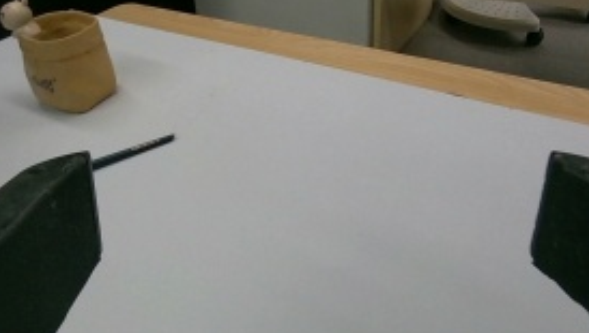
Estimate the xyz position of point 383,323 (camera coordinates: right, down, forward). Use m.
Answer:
(0.046, 0.081, 0.251)

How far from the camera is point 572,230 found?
0.283ft

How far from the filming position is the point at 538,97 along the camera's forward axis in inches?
17.39

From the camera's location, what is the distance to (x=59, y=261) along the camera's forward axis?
76 millimetres

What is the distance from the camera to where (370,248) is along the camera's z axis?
29.0cm

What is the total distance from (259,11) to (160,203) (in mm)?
1485

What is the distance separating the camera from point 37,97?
17.18 inches

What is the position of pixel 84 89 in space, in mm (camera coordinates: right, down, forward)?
(-196, -72, 423)

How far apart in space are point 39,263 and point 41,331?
11 mm

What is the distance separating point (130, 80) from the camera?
480 mm

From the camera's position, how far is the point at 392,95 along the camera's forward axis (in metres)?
0.425

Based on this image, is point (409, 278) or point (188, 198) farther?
point (188, 198)

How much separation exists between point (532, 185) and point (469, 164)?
0.139ft

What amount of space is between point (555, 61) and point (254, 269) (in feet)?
5.603

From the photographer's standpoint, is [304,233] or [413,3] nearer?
[304,233]

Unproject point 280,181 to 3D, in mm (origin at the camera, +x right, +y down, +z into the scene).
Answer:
(-10, 11, 343)

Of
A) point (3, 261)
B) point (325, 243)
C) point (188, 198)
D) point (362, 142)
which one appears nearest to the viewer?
point (3, 261)

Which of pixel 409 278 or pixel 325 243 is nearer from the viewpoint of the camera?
pixel 409 278

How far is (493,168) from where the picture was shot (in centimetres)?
34.0

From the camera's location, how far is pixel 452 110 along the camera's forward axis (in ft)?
1.315

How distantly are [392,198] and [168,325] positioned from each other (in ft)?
0.536

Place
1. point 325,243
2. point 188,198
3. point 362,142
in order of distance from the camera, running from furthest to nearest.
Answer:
point 362,142, point 188,198, point 325,243
